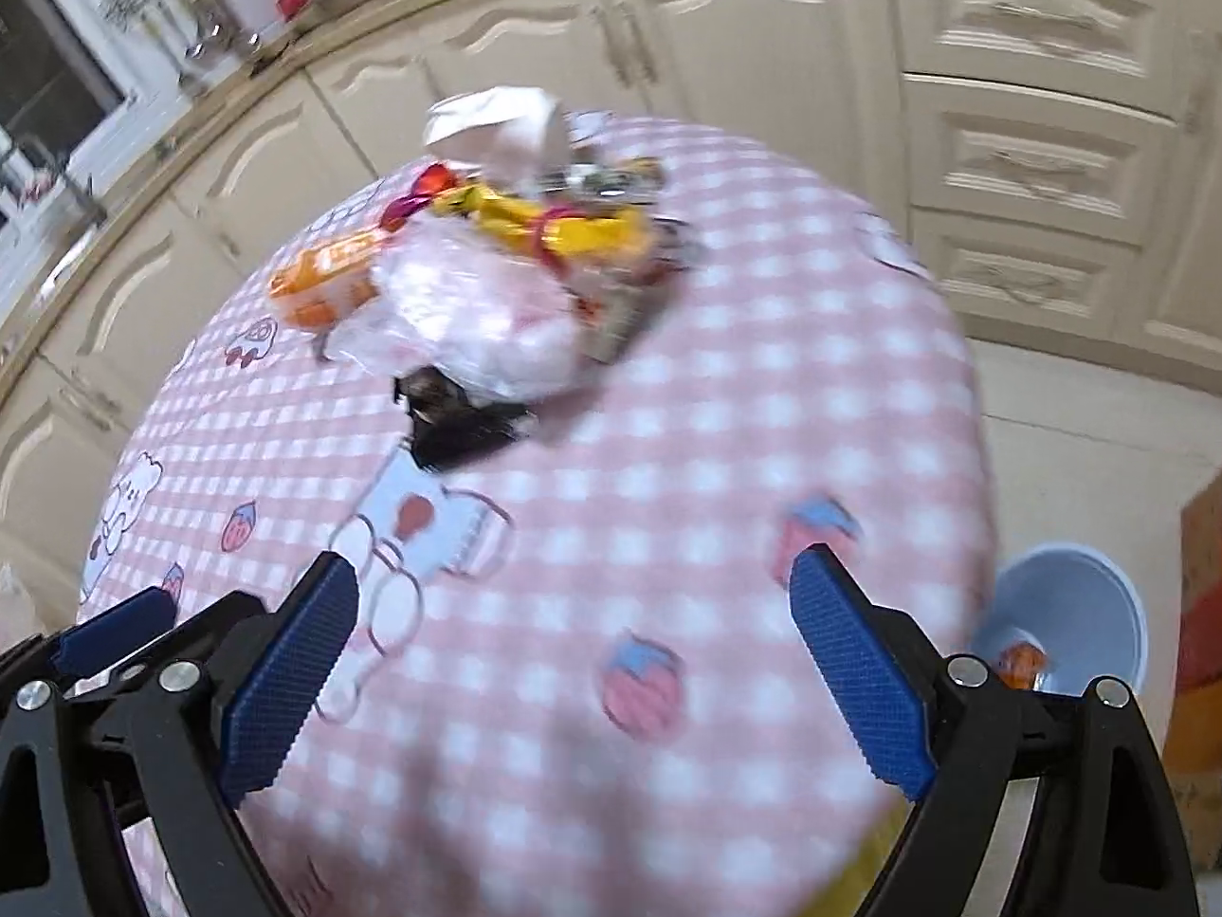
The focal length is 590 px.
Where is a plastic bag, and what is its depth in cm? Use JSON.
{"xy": [473, 311], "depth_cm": 21.4}
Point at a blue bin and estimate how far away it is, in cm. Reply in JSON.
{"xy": [1057, 597], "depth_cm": 50.5}
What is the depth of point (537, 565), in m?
0.196
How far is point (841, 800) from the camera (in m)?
0.114
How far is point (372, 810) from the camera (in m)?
0.157
